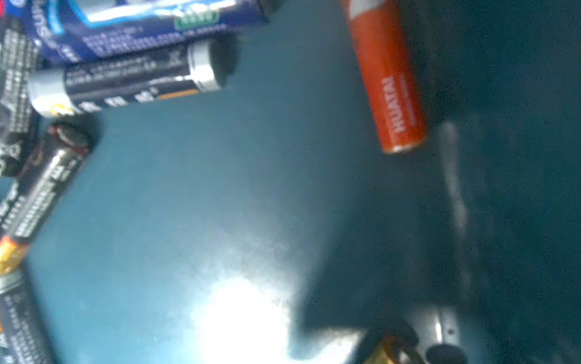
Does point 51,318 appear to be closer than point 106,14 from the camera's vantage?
No

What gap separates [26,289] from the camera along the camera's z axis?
110 mm

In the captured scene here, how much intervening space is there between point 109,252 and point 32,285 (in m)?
0.026

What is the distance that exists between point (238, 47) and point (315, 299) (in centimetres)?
5.9

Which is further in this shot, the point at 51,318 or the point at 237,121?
the point at 51,318

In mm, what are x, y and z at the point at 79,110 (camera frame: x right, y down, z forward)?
(-46, -14, 90)

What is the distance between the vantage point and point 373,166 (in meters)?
0.090

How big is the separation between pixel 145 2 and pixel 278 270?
62mm

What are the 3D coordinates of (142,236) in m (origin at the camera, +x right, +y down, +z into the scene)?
(-0.038, 0.013, 0.103)

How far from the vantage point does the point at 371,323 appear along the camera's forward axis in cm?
9.9

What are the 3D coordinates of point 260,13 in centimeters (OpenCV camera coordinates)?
(-0.5, -3.0, 7.9)

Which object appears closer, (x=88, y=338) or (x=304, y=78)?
(x=304, y=78)

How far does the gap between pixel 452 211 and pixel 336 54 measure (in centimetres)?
4.2

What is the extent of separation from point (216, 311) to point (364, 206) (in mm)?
48

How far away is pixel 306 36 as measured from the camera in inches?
3.38

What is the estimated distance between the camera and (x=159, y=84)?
84mm

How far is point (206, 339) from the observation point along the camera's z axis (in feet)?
0.352

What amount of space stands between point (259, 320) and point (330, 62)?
63 millimetres

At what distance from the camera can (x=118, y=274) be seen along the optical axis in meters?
0.106

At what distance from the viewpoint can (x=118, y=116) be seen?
9.6 centimetres

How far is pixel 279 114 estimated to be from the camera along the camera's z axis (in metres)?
0.090
